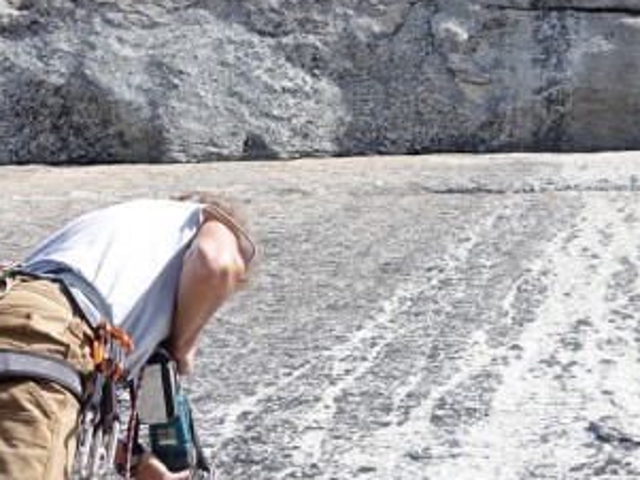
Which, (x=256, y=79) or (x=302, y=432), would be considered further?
(x=256, y=79)

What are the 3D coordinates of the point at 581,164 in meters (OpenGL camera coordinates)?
(1.69, 0.49, -9.65)

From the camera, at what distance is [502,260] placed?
6.74 meters

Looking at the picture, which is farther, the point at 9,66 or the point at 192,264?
the point at 9,66

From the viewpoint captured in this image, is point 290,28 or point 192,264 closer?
point 192,264

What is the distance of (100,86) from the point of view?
37.0ft

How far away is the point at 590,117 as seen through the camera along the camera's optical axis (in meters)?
11.4

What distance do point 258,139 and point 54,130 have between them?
4.97 ft

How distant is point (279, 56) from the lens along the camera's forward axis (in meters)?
11.5

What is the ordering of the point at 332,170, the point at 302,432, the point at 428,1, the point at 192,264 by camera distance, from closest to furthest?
the point at 192,264 < the point at 302,432 < the point at 332,170 < the point at 428,1

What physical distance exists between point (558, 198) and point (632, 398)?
3.65m

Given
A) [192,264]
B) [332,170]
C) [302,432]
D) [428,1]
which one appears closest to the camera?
[192,264]

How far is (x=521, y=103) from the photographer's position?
448 inches

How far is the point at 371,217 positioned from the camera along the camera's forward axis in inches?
312

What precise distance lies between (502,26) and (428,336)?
652 cm

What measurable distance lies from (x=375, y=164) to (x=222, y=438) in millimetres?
5850

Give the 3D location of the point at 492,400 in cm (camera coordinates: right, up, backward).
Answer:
(55, -51, -475)

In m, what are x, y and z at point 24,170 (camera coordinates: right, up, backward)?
(-2.08, 0.49, -10.73)

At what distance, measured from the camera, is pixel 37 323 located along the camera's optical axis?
2.82m

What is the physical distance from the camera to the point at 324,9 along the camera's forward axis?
460 inches

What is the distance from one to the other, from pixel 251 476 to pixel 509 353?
4.42ft

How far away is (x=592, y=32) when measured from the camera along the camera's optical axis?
11.7 m

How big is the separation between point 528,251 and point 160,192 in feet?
10.1
